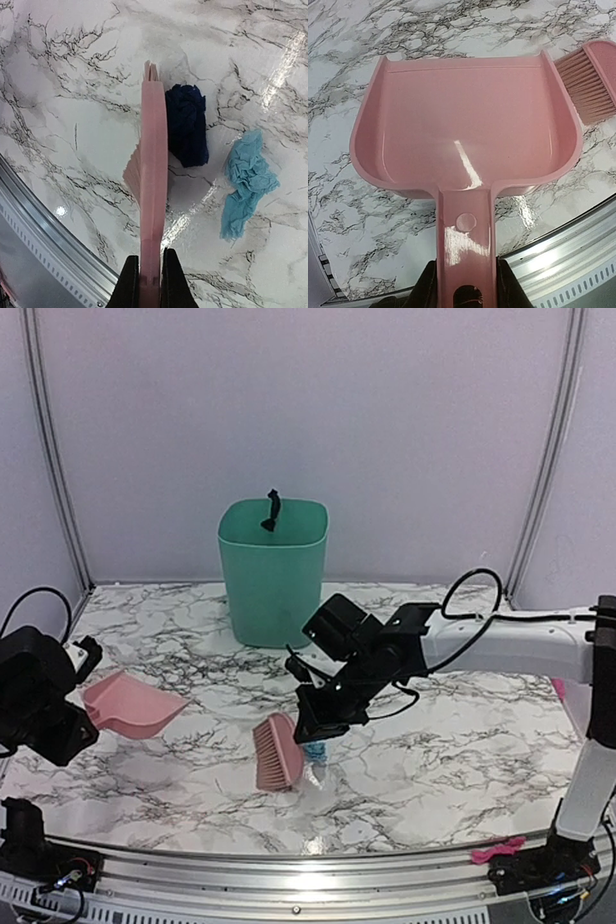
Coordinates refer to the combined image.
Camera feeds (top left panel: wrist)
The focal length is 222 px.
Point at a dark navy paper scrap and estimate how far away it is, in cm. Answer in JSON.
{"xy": [187, 125], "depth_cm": 16.0}
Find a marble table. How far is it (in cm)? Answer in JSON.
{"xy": [68, 77], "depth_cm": 22.0}
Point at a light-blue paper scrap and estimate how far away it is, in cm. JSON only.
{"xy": [246, 182], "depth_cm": 14.3}
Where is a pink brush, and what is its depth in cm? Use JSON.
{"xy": [153, 161], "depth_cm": 7.8}
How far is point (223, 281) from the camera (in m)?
0.176
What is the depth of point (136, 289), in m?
0.069
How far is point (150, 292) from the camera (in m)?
0.070
